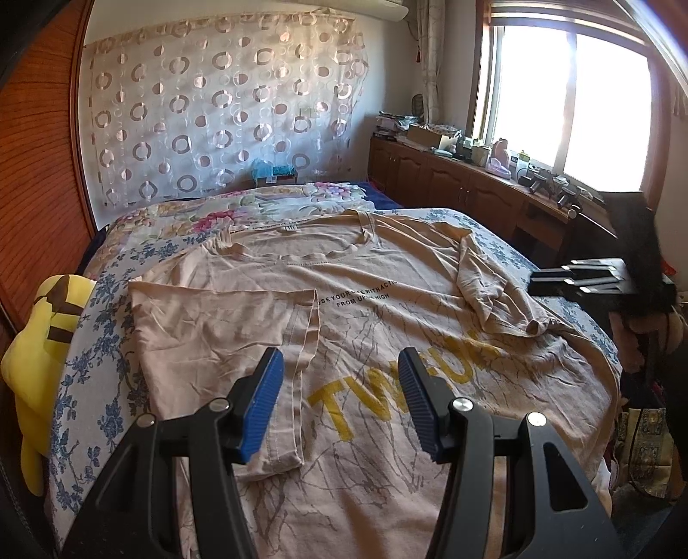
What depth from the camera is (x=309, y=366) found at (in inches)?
7.79

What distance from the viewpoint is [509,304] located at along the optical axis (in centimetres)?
26.6

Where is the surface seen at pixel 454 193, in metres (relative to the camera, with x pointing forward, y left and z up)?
(1.459, -0.698, 0.569)

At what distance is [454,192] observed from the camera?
145.8 cm

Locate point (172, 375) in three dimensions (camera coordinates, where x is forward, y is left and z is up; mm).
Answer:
(172, 136, -72)

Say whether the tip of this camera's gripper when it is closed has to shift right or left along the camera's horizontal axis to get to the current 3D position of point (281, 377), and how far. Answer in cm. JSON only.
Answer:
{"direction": "left", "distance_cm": 2.8}

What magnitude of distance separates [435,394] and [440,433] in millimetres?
16

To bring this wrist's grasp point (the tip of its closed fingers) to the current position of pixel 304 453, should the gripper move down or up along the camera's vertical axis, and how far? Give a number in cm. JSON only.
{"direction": "down", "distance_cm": 7.1}

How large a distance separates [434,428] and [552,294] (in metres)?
0.225

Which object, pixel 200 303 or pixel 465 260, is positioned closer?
pixel 200 303

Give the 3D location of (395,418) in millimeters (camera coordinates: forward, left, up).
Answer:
(167, -38, -94)

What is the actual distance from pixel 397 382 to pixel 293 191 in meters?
1.288

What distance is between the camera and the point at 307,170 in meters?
2.001

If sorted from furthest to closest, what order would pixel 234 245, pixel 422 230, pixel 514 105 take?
1. pixel 514 105
2. pixel 422 230
3. pixel 234 245

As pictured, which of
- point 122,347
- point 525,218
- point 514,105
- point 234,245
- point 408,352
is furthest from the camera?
point 514,105

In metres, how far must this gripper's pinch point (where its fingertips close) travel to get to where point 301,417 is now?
0.070

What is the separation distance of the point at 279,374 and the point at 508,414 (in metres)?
0.185

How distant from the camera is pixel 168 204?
1094 millimetres

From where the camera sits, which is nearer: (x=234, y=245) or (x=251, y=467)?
(x=251, y=467)

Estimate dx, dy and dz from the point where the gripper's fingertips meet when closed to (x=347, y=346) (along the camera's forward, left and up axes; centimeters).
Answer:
(8.6, -0.5, -1.6)

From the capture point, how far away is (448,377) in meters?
0.199

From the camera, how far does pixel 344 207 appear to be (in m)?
1.193

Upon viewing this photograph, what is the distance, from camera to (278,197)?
124.4 centimetres

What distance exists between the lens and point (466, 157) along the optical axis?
1.558m

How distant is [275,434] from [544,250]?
55.21 inches

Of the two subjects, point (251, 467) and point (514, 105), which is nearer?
point (251, 467)

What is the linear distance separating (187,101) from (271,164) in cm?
85.3
